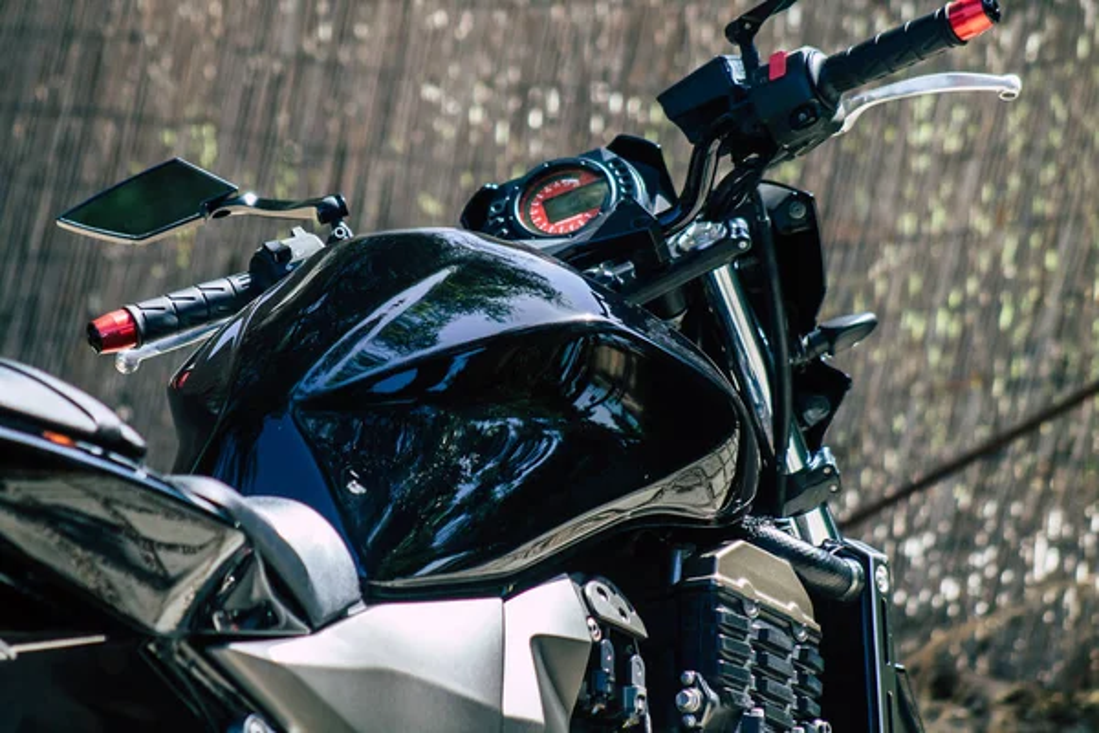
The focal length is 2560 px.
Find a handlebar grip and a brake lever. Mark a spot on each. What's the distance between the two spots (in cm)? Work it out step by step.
Handlebar grip: at (169, 314), depth ≈ 221.1 cm
Brake lever: at (924, 88), depth ≈ 216.6 cm
Gap across the image ≈ 67.2 cm
Depth gap = 221.1 - 216.6 = 4.5 cm
Distance = √(gap across the image² + depth gap²) = √(67.2² + 4.5²) = 67.4 cm
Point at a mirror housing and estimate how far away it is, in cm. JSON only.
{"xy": [185, 206], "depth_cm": 220.4}
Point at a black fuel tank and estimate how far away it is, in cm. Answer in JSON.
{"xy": [462, 405], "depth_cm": 190.8}
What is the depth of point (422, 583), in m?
1.826
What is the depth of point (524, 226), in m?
2.223
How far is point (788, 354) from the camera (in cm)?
226.0
